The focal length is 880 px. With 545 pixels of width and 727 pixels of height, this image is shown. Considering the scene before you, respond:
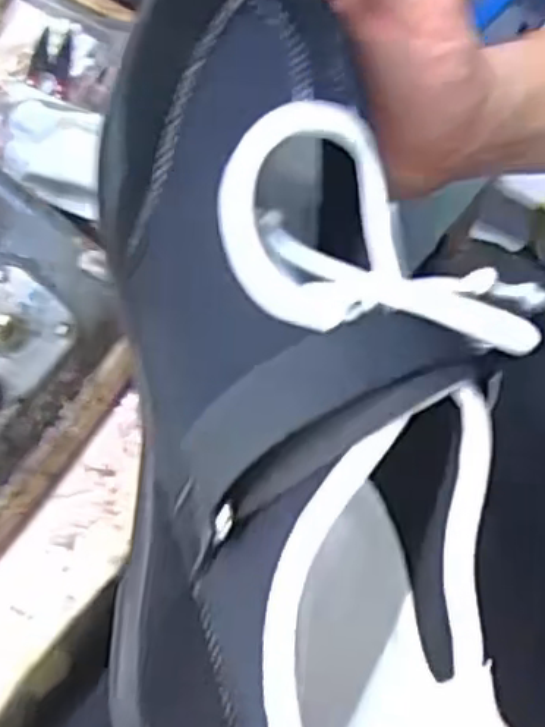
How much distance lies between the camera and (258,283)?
0.218 meters

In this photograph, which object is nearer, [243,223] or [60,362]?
[243,223]

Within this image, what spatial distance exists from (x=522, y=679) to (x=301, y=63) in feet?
0.942

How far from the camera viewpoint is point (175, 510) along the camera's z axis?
0.761 feet

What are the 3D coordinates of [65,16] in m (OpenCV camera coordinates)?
(-0.120, -0.201, 0.482)

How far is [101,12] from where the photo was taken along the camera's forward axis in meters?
0.484

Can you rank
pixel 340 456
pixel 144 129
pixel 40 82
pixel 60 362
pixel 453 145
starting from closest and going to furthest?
pixel 340 456 < pixel 144 129 < pixel 453 145 < pixel 60 362 < pixel 40 82

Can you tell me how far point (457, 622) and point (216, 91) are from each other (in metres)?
0.155

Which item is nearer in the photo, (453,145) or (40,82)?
(453,145)

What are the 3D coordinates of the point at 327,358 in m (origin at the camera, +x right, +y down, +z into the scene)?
(0.013, -0.002, 0.211)

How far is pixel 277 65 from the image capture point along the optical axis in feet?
0.762

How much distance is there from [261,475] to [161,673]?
0.211ft

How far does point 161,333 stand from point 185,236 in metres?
0.027

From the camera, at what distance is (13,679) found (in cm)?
37.6

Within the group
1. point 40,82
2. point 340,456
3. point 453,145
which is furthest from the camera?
point 40,82

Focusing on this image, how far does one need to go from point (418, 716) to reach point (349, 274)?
0.116 meters

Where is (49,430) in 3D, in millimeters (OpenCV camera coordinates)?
(-99, 29, 388)

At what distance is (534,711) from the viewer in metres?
0.396

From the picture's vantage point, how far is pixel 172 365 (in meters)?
0.239

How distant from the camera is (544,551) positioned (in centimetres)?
39.7

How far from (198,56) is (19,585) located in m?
0.261

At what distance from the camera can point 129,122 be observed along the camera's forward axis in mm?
231
